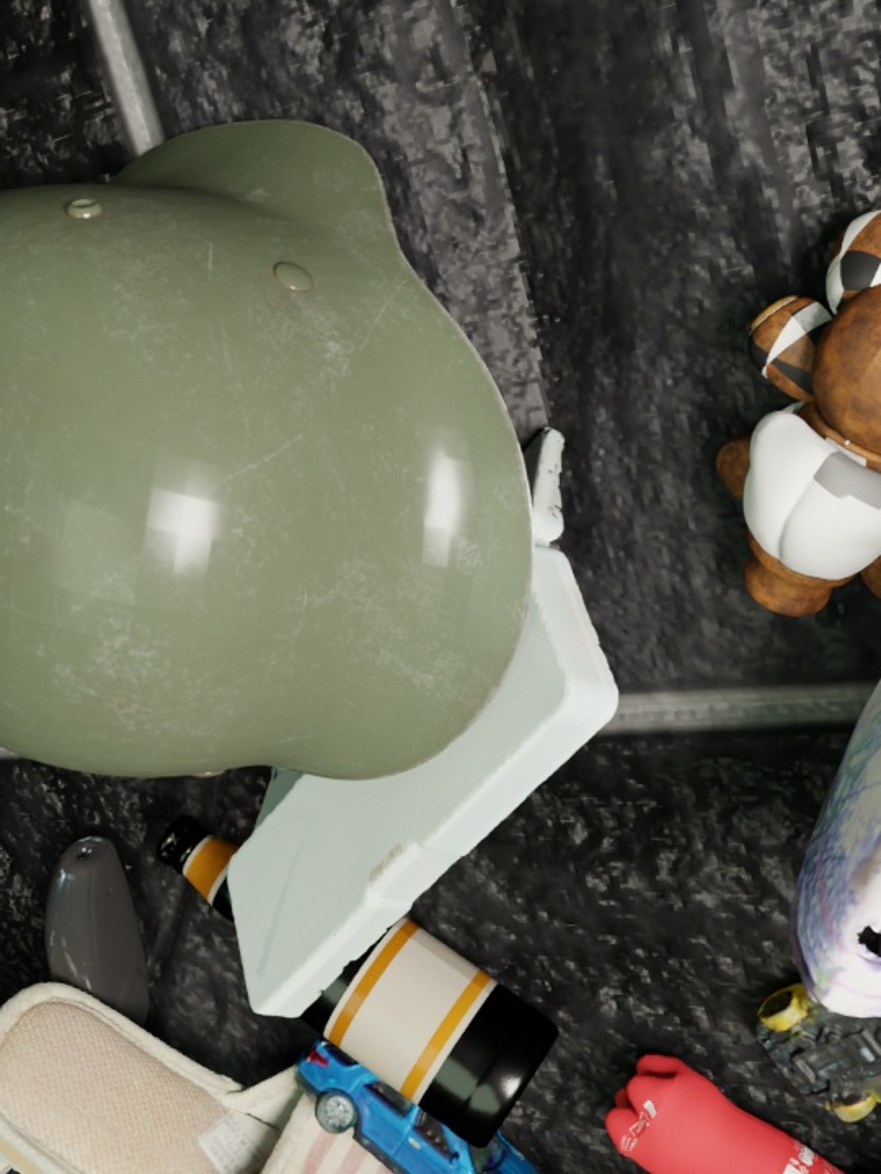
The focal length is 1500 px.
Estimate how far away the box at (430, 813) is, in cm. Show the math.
Opposite edges: (560, 434), (257, 1013)
Physical size ~ 22.6 cm
Size in the image = sqrt((560 - 257)**2 + (1013 - 434)**2) = 653 px
Depth = focal length * physical size / size in the image = 1500 * 22.6 / 653 = 51.9 cm
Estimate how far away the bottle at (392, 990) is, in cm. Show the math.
Opposite edges: (162, 836), (521, 1091)
Physical size ~ 18.4 cm
Size in the image = sqrt((521 - 162)**2 + (1091 - 836)**2) = 440 px
Depth = focal length * physical size / size in the image = 1500 * 18.4 / 440 = 62.7 cm
